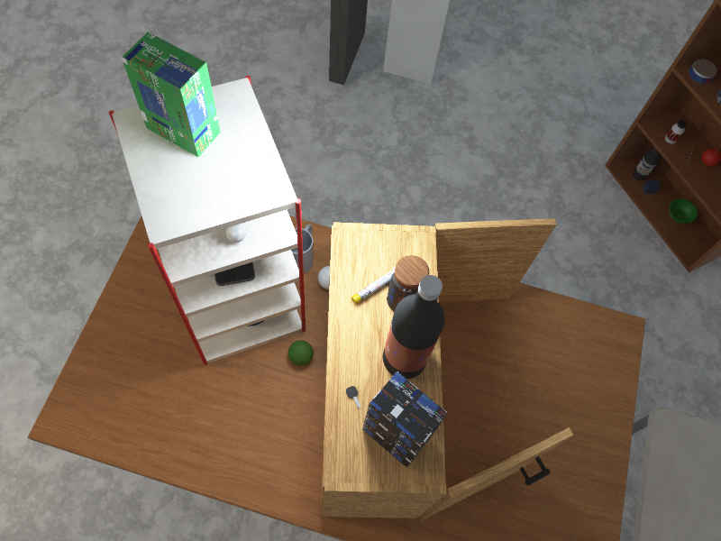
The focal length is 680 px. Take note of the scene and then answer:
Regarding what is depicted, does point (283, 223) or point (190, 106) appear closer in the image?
point (190, 106)

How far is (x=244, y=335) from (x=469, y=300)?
1.741 ft

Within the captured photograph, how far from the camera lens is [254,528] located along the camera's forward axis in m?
2.206

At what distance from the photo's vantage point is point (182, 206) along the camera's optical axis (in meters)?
1.047

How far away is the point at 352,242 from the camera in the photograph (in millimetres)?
1268

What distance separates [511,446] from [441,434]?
42.7 centimetres

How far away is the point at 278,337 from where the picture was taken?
155.3 cm

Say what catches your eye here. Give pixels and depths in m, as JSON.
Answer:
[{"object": "box", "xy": [402, 418], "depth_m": 0.961}, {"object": "ball", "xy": [300, 353], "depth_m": 1.491}, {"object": "bottle", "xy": [415, 330], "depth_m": 0.978}]

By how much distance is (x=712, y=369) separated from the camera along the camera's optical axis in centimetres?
253.8

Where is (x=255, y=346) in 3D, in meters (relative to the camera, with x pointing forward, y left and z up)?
(1.547, 0.237, -0.172)

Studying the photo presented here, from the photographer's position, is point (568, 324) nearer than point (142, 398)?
No

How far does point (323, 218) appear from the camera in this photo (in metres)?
2.720

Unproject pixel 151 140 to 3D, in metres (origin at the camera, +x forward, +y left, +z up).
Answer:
(1.097, 0.334, 0.209)

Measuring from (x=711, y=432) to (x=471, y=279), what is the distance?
985 mm

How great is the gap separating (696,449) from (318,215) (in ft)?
5.082

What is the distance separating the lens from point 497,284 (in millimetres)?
1549

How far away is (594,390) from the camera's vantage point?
61.04 inches

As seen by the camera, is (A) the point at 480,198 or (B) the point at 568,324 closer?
(B) the point at 568,324
